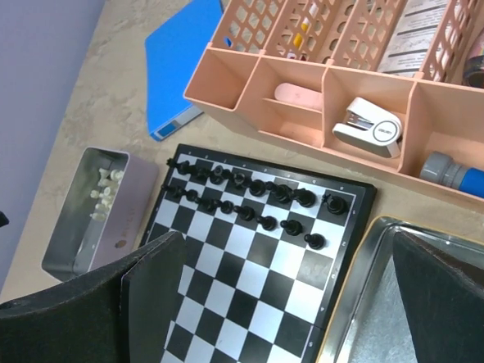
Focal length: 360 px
### Find the distance between the metal tray @ (365, 362) and the camera.
around 309 mm

### What is the depth gap between the gripper fingertips and the board @ (260, 286), along the approach direction only?
around 78 mm

### How far away from the fingertips is the organizer @ (472, 123)?
around 217 mm

### Checking alignment with the board @ (260, 286): does the arm go left or right?
left

### how far till the fingertips are even with the pawn @ (314, 239)
around 102 mm

### lateral delta fingertips to the metal tray @ (365, 362)
right 66 mm

